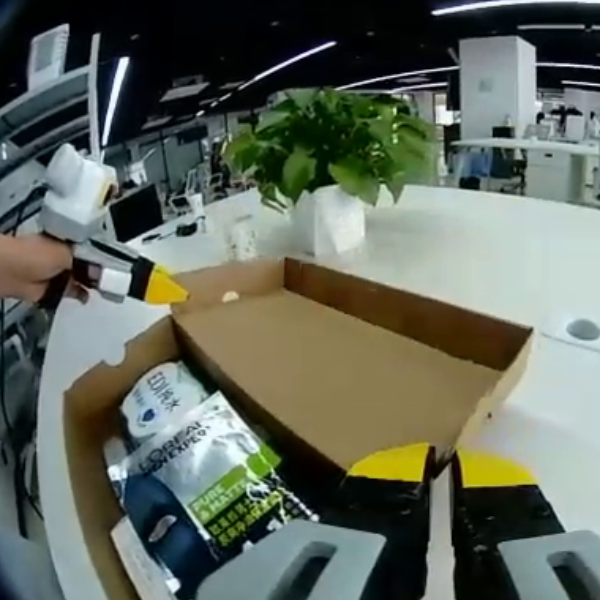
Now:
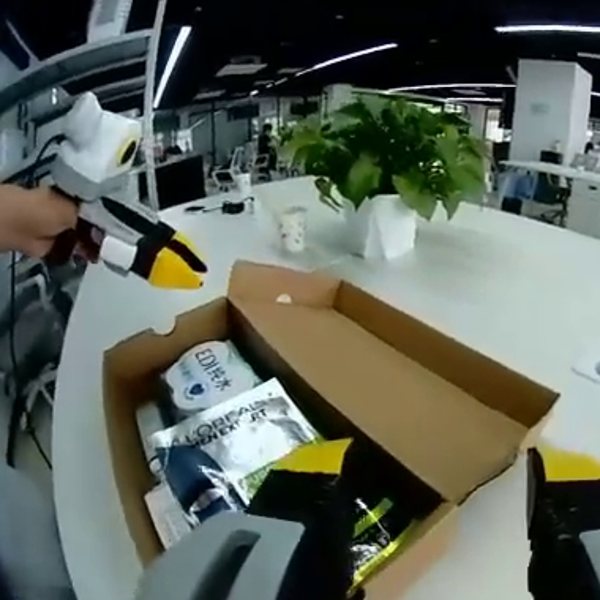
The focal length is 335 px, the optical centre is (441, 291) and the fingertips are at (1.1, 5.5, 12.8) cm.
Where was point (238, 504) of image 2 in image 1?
[190, 529]
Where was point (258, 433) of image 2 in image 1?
[205, 450]
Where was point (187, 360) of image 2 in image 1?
[140, 387]
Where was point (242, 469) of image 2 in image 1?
[192, 491]
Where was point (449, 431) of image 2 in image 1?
[414, 393]
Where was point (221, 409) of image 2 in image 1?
[170, 431]
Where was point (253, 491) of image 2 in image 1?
[205, 514]
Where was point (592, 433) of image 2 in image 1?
[571, 397]
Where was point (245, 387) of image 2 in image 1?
[192, 405]
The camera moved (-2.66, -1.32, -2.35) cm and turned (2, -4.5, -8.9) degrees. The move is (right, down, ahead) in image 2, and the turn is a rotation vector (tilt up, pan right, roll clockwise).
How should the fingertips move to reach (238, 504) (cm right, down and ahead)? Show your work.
In image 1: (190, 529)
Lens distortion: too large to triangulate
Depth ≈ 13.3 cm
Right of the camera ≈ -11.4 cm
Down from the camera ≈ 12.0 cm
Offset = (right, down, depth) - fingertips = (-11.4, 12.0, 13.3) - (1.1, 5.5, 12.8) = (-12.5, 6.5, 0.5) cm
Between the fingers? no
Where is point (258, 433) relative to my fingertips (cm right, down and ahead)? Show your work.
In image 1: (205, 450)
Lens distortion: too large to triangulate
Depth ≈ 18.4 cm
Right of the camera ≈ -12.2 cm
Down from the camera ≈ 9.5 cm
Offset = (right, down, depth) - fingertips = (-12.2, 9.5, 18.4) - (1.1, 5.5, 12.8) = (-13.3, 4.0, 5.6) cm
Between the fingers? no
